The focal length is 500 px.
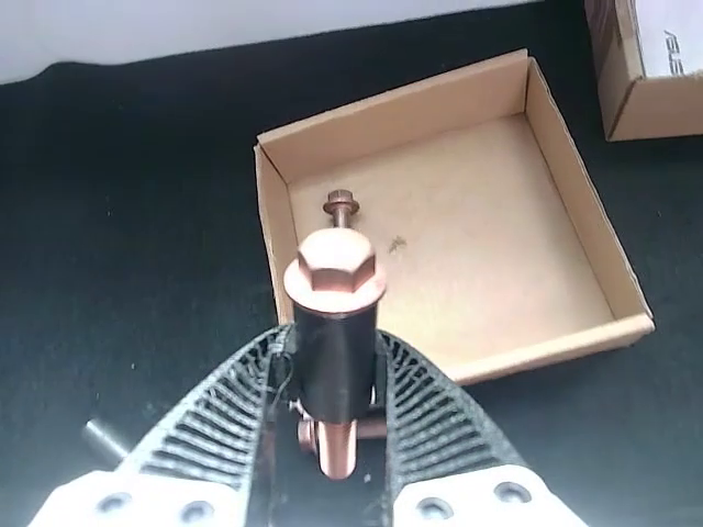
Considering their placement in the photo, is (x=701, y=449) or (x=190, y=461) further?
(x=701, y=449)

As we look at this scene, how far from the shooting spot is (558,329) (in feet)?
0.804

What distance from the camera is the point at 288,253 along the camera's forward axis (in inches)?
10.76

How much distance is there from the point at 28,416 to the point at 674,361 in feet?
1.163

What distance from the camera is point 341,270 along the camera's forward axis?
0.347 feet

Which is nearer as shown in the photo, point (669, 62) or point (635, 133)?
point (669, 62)

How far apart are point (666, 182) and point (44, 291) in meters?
0.374

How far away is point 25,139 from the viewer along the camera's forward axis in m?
0.376

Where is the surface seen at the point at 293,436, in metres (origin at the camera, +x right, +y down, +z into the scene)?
(-0.028, 0.095, 0.264)

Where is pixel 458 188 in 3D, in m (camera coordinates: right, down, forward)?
(0.063, -0.038, 0.281)

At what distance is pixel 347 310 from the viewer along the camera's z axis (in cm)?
10.6

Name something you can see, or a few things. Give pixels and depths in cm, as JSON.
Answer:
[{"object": "cardboard box", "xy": [483, 231], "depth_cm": 26.9}, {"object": "sleeved bolt", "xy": [335, 276], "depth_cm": 10.7}]

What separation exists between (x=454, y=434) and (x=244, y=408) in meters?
0.040

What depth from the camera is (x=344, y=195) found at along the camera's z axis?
0.281m

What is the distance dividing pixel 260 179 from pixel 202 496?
21.2 cm

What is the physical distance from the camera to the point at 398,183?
29.1 cm

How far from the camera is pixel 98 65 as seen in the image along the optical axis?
380mm

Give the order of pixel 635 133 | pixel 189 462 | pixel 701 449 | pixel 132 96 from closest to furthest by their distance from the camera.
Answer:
1. pixel 189 462
2. pixel 701 449
3. pixel 635 133
4. pixel 132 96
